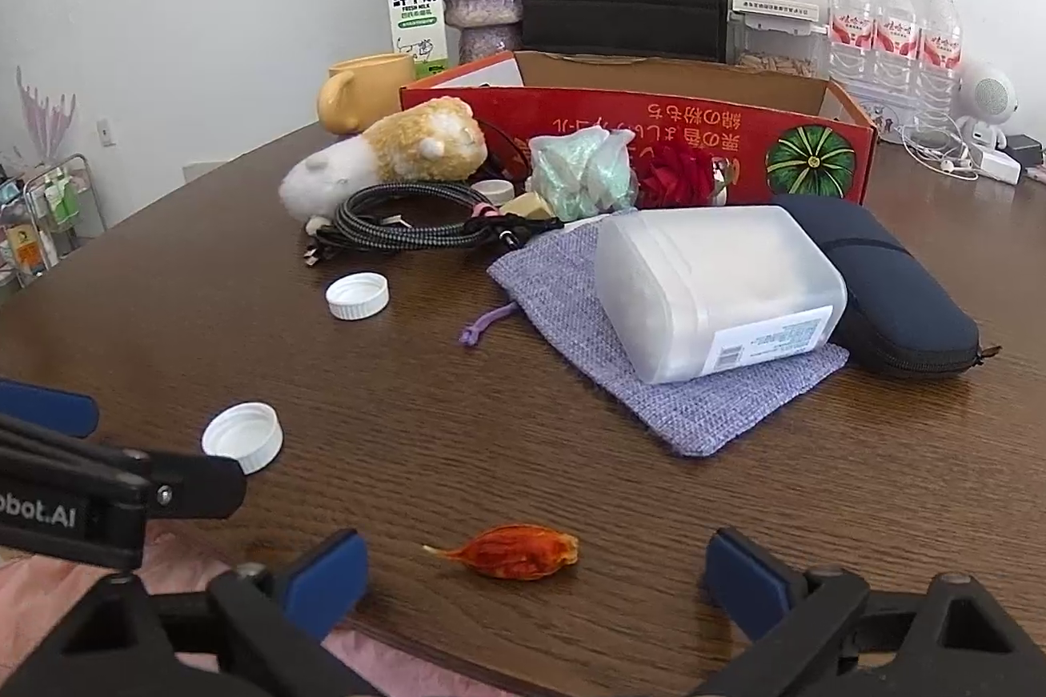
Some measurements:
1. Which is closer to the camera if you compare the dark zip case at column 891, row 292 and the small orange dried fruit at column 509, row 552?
the small orange dried fruit
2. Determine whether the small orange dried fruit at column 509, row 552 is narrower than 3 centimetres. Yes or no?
yes
